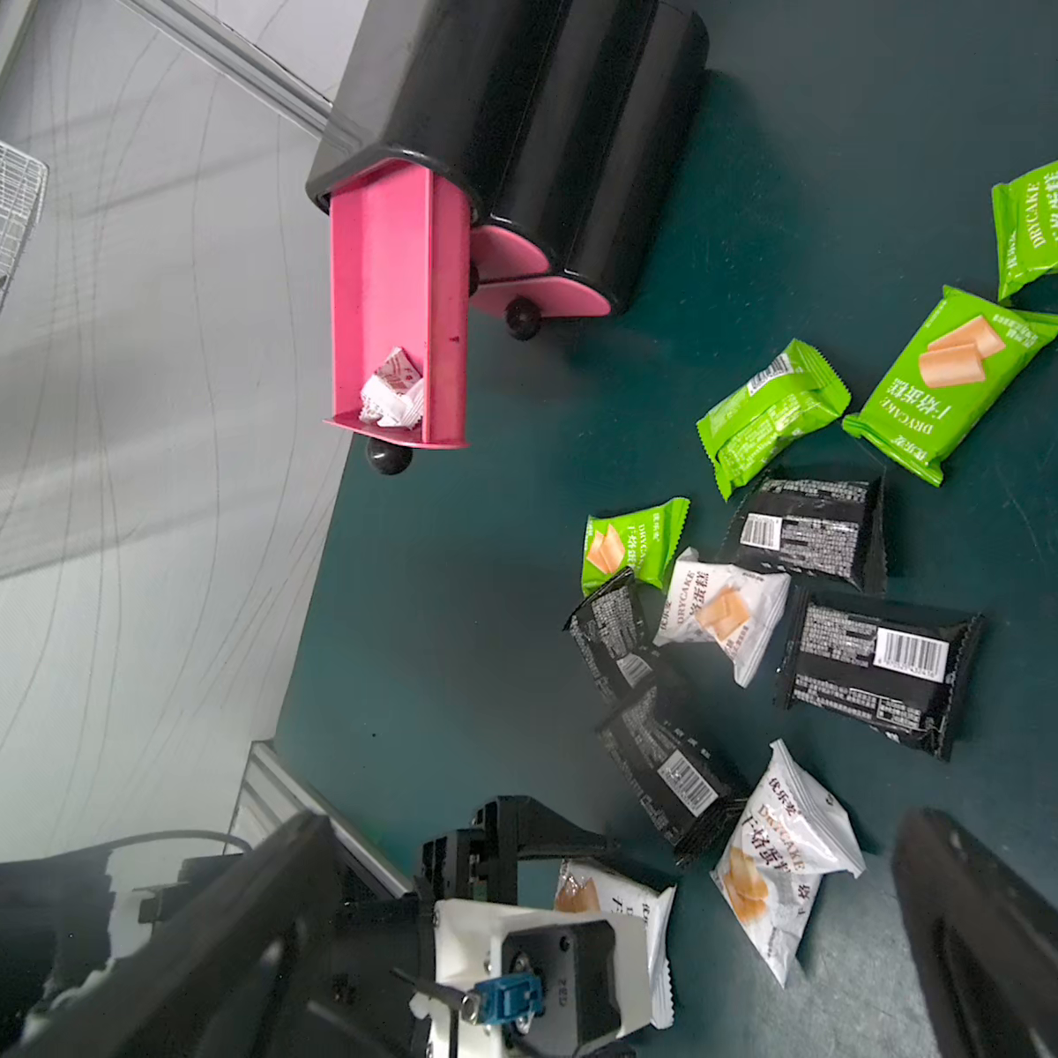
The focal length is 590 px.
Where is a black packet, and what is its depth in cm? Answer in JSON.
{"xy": [877, 659], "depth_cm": 25.5}
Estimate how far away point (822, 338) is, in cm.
32.9
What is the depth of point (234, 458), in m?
0.74
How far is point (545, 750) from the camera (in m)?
0.39
